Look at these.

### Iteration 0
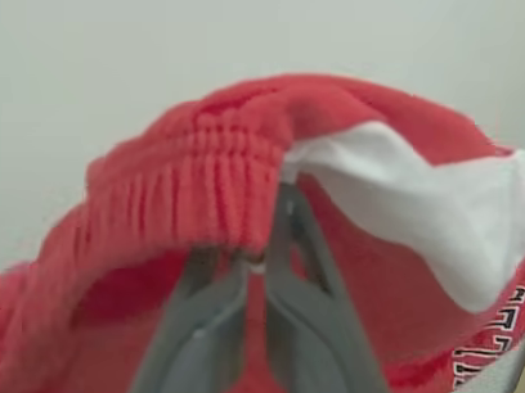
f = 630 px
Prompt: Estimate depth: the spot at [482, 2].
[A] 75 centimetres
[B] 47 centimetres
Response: A


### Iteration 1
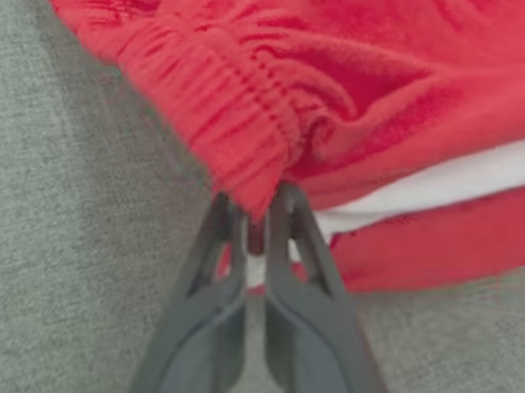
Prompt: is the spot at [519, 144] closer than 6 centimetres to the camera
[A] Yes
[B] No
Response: B


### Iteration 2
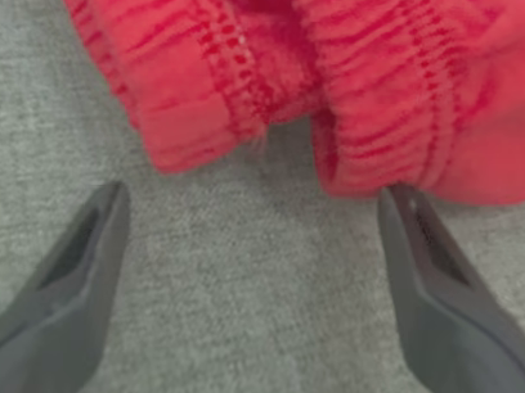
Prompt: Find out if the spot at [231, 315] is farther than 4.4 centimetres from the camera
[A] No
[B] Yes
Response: B

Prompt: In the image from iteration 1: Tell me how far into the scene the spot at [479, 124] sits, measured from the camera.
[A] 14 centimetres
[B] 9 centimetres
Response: A

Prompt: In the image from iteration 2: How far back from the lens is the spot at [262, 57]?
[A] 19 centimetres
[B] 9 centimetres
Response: B

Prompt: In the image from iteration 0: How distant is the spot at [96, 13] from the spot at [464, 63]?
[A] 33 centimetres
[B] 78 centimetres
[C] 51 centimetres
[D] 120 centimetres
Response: C

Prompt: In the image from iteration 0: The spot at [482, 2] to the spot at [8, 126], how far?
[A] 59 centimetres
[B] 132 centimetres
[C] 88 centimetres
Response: A

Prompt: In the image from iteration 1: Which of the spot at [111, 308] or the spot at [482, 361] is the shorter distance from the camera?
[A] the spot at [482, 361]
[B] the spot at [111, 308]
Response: B

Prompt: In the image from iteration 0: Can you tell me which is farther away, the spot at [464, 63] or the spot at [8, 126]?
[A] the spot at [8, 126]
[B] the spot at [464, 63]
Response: B

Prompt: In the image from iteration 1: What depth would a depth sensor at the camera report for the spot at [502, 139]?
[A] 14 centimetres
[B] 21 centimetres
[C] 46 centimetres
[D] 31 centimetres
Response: A

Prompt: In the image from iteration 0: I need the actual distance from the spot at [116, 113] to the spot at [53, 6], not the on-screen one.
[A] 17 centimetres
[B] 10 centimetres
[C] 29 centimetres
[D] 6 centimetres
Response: B

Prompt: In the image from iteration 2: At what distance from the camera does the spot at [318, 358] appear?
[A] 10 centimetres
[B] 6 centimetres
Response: A

